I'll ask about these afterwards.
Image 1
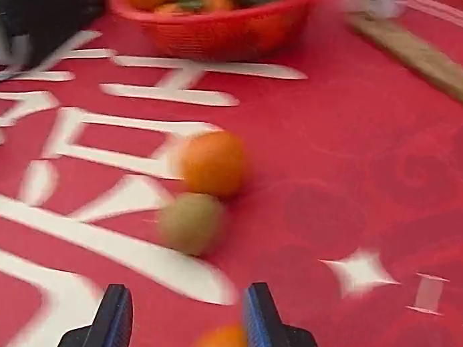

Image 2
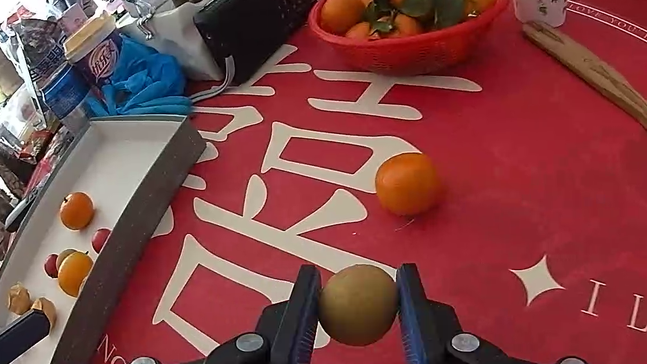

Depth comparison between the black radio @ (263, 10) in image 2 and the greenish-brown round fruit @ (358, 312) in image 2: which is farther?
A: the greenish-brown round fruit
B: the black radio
B
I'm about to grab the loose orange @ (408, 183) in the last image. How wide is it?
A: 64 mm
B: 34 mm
B
